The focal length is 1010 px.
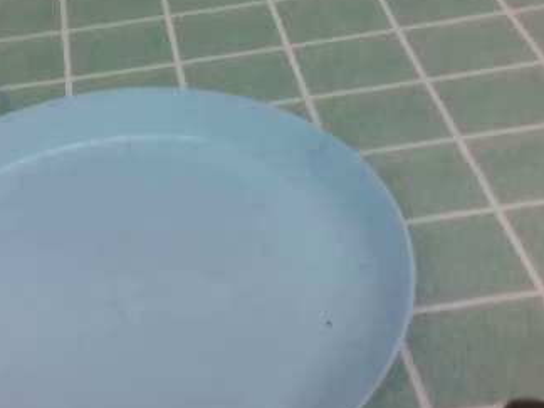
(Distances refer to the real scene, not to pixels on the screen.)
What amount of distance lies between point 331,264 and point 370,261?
1.3cm

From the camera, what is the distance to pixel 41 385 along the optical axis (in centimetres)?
30.7

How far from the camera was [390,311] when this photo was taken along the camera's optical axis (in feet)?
1.045

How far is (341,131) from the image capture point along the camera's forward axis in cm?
39.5

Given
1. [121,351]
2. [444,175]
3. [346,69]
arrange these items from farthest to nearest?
[346,69]
[444,175]
[121,351]

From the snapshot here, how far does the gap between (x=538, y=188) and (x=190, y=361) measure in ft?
0.465

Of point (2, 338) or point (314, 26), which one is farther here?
point (314, 26)

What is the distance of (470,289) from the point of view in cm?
33.7

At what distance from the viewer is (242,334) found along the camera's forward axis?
12.69 inches

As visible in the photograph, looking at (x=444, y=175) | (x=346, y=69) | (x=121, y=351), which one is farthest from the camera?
(x=346, y=69)

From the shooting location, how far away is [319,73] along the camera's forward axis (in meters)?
0.421

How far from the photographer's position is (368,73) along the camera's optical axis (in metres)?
0.421

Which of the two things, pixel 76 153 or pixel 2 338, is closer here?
pixel 2 338

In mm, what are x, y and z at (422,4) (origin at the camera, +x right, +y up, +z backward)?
(65, 88, -456)

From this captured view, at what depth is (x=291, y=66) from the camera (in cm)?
42.4

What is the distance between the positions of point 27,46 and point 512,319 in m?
0.237

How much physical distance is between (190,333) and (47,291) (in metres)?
0.052

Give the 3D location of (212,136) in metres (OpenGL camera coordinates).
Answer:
(-0.023, 0.026, -0.386)

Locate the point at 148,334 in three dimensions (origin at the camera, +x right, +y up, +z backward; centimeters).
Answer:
(-3.9, -4.2, -32.2)

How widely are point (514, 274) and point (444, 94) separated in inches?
3.74

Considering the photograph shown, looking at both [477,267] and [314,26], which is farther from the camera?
[314,26]

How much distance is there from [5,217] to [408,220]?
143mm

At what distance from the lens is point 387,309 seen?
1.051 ft
